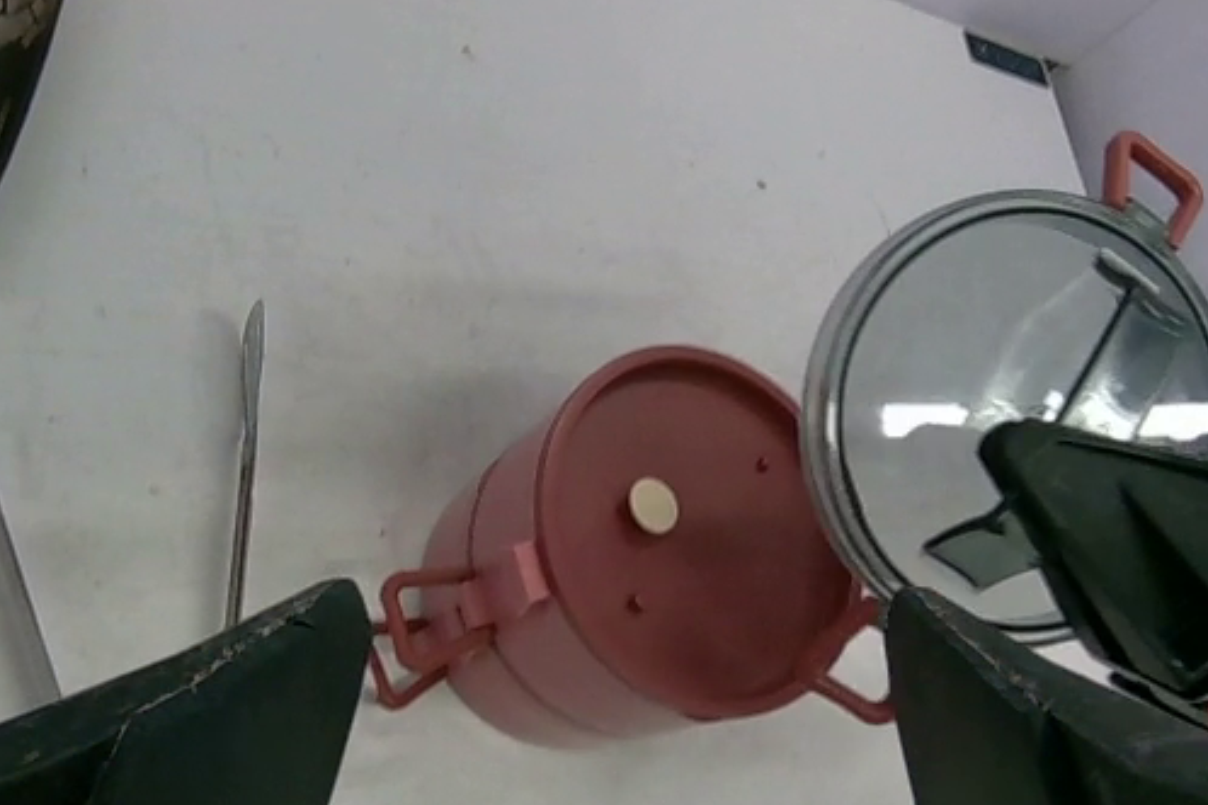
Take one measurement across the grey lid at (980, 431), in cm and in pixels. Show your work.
Physical span ~ 14.5 cm
Edge pixels: (856, 573), (1160, 227)
Apparent span = sqrt((1160 - 856)**2 + (573 - 227)**2) = 461 px
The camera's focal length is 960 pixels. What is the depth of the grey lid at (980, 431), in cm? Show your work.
Distance = focal length * physical span / apparent span = 960 * 14.5 / 461 = 30.2 cm
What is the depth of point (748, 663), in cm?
35.8
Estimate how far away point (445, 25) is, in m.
0.539
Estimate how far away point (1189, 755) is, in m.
0.080
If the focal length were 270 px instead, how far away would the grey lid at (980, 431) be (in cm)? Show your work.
Distance = focal length * physical span / apparent span = 270 * 14.5 / 461 = 8.5 cm
